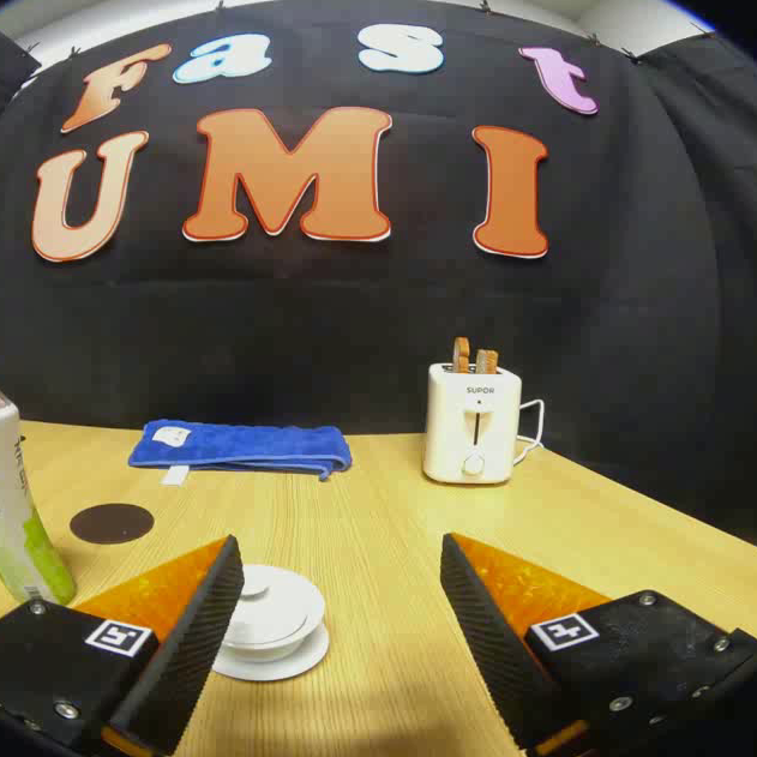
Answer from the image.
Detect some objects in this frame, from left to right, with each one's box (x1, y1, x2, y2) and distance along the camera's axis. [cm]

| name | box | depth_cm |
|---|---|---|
| orange letter | [31, 132, 148, 263] | 60.5 |
| dark round coaster | [70, 504, 154, 543] | 33.7 |
| blue towel | [128, 420, 352, 481] | 60.3 |
| orange letter | [182, 108, 392, 242] | 63.6 |
| white lidded bowl | [222, 564, 325, 662] | 17.2 |
| white toaster | [423, 362, 543, 483] | 50.6 |
| orange letter | [473, 126, 548, 258] | 68.5 |

